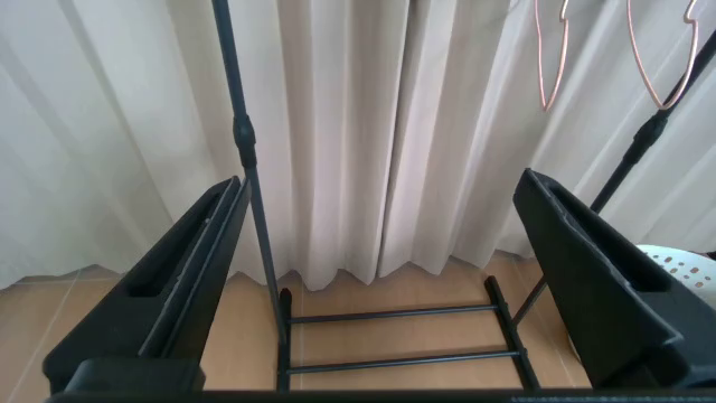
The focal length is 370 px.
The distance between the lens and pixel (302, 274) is 127.1 centimetres.
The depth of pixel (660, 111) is 62.8 centimetres.
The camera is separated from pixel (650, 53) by 81.7 centimetres.
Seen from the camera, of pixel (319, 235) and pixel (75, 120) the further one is pixel (319, 235).
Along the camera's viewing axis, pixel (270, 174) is 96.6 centimetres out.
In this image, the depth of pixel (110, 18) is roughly 65.9 centimetres.
